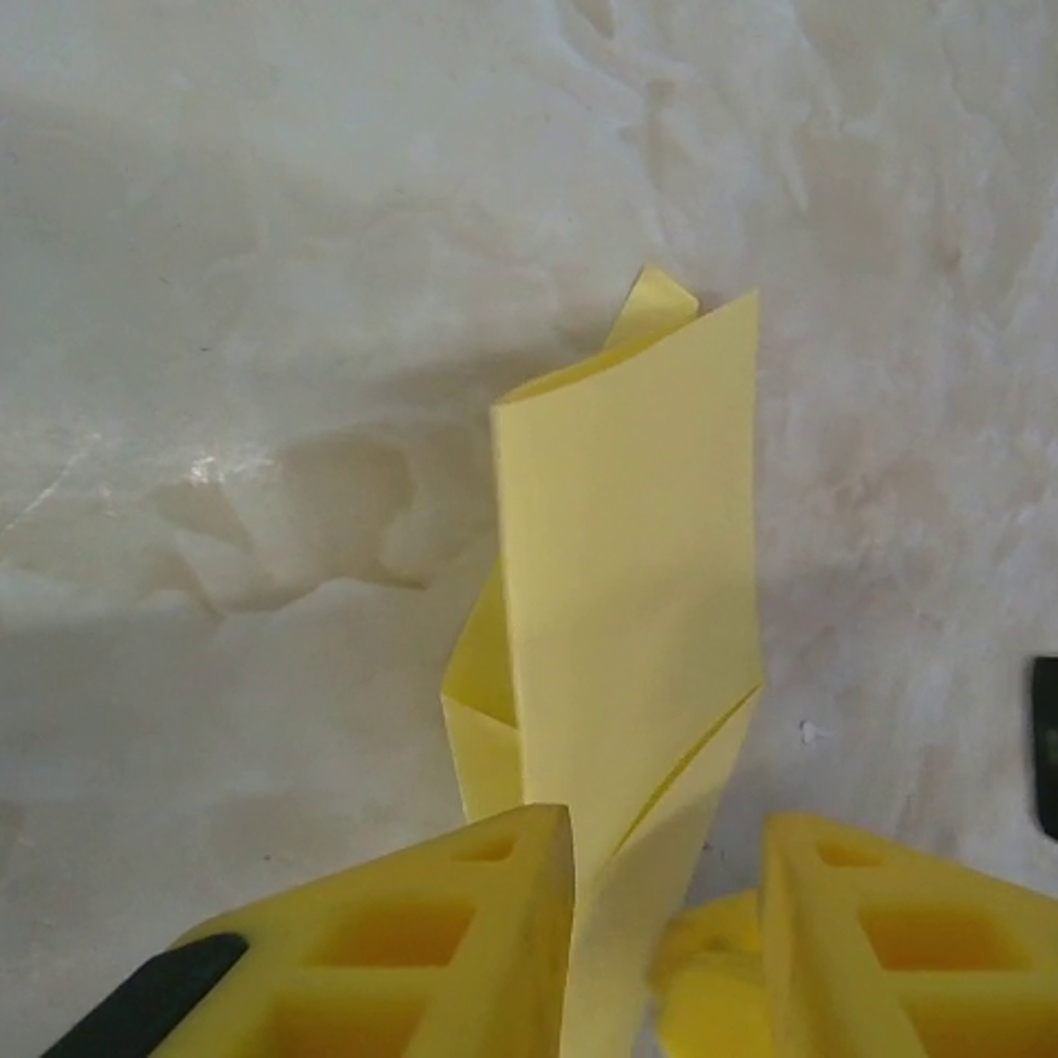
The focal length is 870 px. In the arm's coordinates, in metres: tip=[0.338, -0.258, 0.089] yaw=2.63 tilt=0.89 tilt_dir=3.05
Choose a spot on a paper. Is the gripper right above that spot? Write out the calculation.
Paper: at (602, 682)
Going straight down, the gripper lands at: (333, 702)
Error right in the picture ≈ 0.047 m
Error up in the picture ≈ -0.004 m
Picture right, in the arm's axes = (cos(yaw), sin(yaw)) = (cos(2.63), sin(2.63)) = (-0.872, 0.490)
Picture up, in the arm's axes = (-sin(yaw), cos(yaw)) = (-0.490, -0.872)
Move = error right × picture right + error up × picture up = 0.047 × (-0.872, 0.490) + (-0.004) × (-0.490, -0.872) = (-0.039, 0.027) m
New position = tip + move = (0.338, -0.258) + (-0.039, 0.027) = (0.299, -0.231) m
Length of the move = √((-0.039)² + 0.027²) = 0.047 m
Lined up (within 0.02 m)? 0.047 ≥ 0.02, so no
